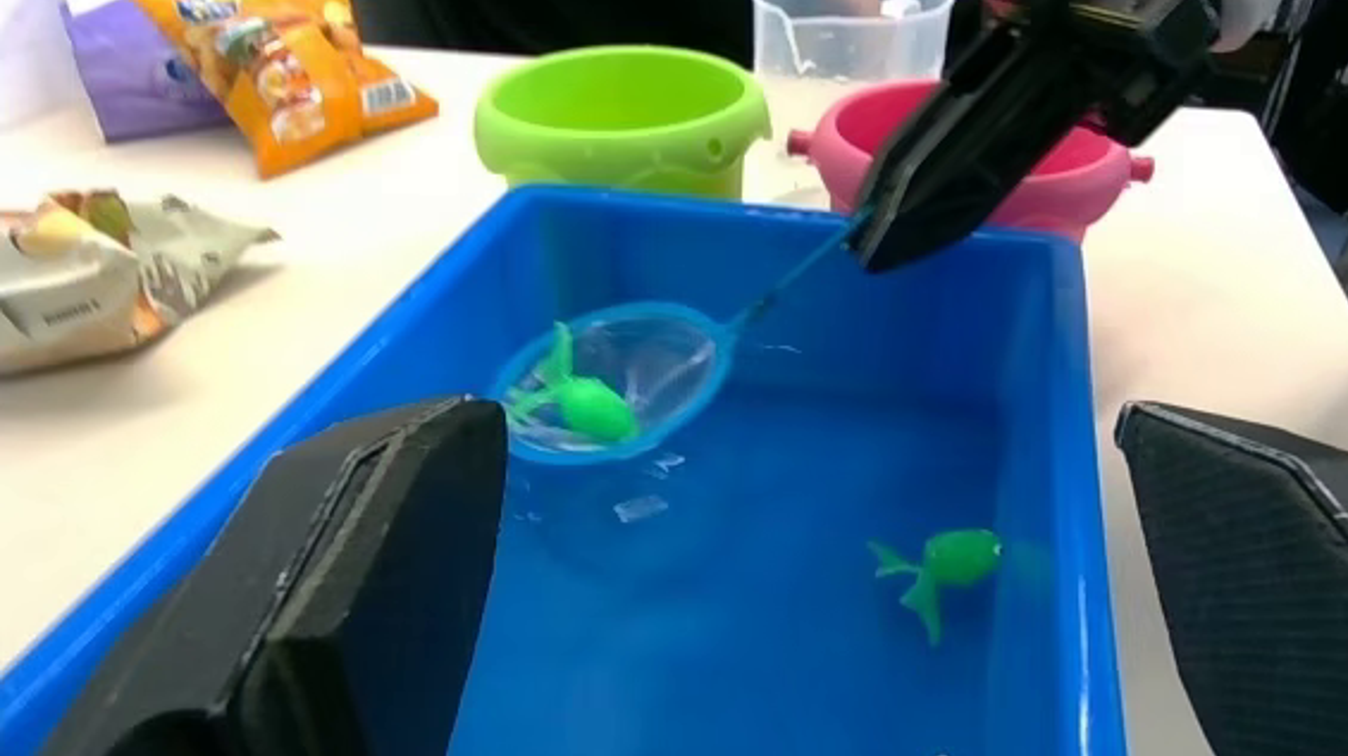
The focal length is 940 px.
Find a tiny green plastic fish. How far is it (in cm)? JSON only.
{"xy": [957, 556], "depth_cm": 25.8}
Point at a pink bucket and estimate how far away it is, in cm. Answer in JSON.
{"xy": [1074, 187], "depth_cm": 26.6}
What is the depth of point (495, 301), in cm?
30.7
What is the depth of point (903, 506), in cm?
29.0
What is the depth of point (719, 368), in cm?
29.3
